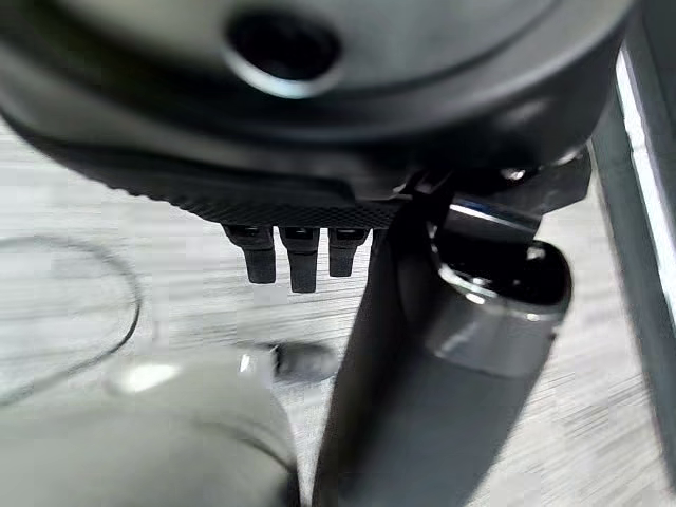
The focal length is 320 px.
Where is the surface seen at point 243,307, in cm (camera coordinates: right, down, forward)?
(-19.9, 7.6, 58.0)

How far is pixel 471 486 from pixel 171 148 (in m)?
0.096

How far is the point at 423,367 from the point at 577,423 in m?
1.110

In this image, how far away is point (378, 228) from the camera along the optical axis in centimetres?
9.8

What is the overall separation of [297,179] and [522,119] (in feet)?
0.131

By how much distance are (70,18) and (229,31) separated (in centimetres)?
2.0

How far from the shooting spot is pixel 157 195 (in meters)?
0.070

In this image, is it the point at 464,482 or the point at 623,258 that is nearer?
the point at 464,482

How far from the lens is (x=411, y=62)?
4.4 centimetres

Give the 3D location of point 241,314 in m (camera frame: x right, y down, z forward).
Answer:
(-0.202, 0.087, 0.578)

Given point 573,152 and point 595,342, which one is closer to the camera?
point 573,152

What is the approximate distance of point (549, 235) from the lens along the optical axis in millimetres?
883

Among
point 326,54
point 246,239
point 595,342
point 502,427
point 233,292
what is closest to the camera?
point 326,54

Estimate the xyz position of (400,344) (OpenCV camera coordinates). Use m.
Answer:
(0.010, 0.017, 0.067)

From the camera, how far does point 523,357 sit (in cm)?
6.1

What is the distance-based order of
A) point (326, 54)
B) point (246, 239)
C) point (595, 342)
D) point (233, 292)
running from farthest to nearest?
point (595, 342) > point (233, 292) > point (246, 239) > point (326, 54)

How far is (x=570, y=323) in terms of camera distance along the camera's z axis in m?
0.901

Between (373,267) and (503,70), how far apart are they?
4.6cm

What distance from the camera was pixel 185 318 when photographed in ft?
1.816

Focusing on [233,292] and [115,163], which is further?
[233,292]

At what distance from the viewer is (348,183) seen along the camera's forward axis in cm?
6.4

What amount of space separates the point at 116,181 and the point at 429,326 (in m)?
0.068

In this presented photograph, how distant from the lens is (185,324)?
1.811 feet
